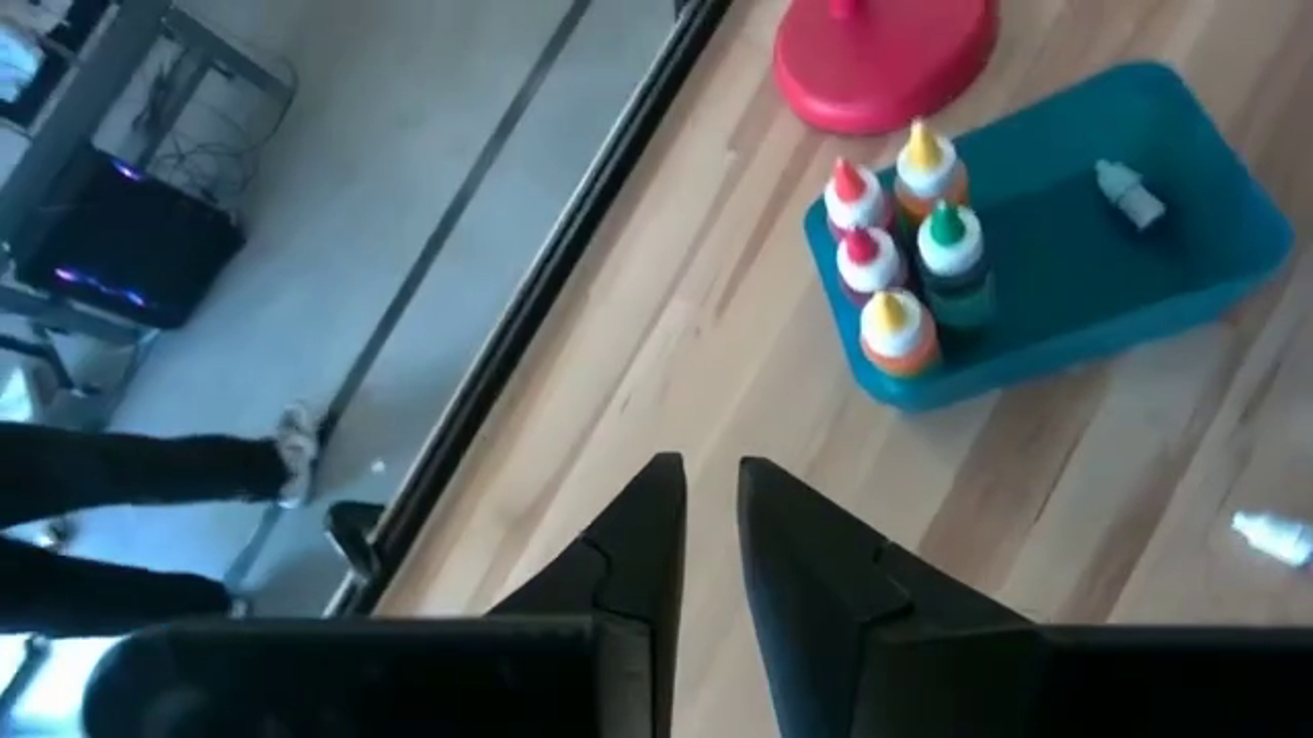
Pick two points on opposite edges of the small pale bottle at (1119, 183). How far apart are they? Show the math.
True span ≈ 4.6 cm
Edge pixels: (1099, 163), (1157, 221)
Apparent span = √((1157 - 1099)² + (221 - 163)²) = 82 px
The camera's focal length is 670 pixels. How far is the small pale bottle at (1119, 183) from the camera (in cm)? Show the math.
Distance = focal length × true span / apparent span = 670 × 4.6 / 82 = 37.6 cm
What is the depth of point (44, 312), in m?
2.41
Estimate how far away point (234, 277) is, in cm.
248.2
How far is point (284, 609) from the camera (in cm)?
181.4
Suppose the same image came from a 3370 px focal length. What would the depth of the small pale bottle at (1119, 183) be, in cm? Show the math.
Distance = focal length × true span / apparent span = 3370 × 4.6 / 82 = 189.0 cm
